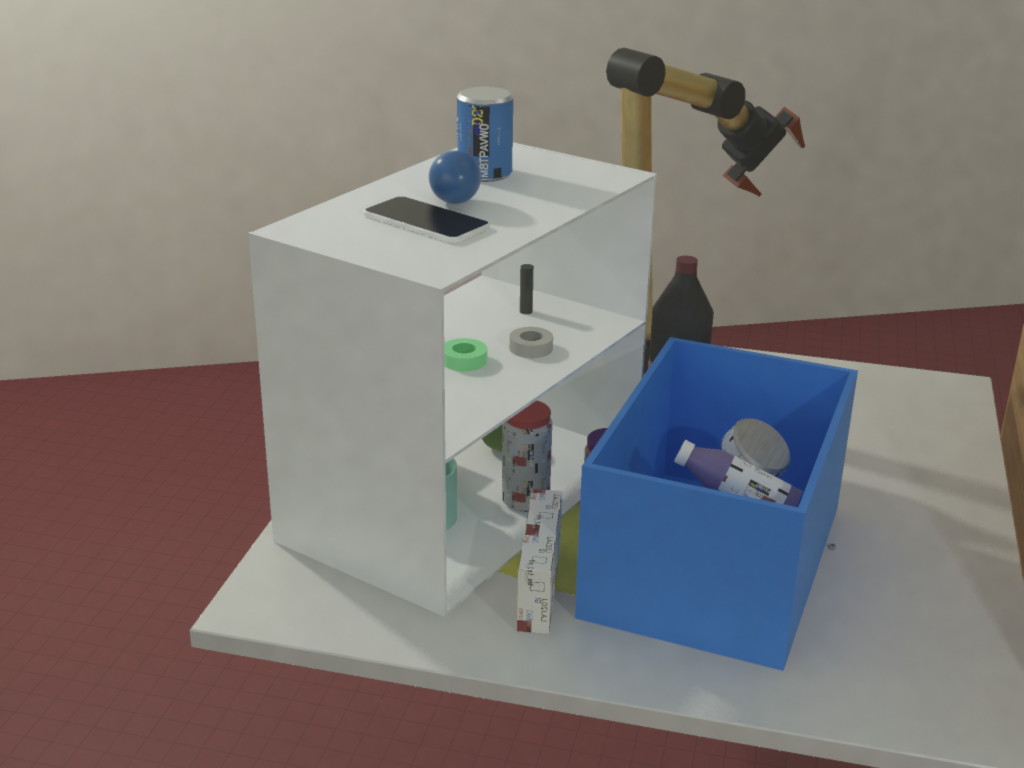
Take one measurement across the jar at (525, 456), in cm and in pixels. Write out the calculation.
Real size ≈ 6.6 cm
Endpoints: (502, 456), (550, 456)
Size in pixels = 550 - 502 = 48 px
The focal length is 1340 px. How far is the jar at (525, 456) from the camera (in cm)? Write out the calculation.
Depth = focal length · real size / size in pixels = 1340 · 6.6 / 48 = 184.2 cm
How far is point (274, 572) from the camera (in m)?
1.737
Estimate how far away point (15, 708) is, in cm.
271.4
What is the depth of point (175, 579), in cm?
311.3
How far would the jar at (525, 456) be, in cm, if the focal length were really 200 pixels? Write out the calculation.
Depth = focal length · real size / size in pixels = 200 · 6.6 / 48 = 27.5 cm
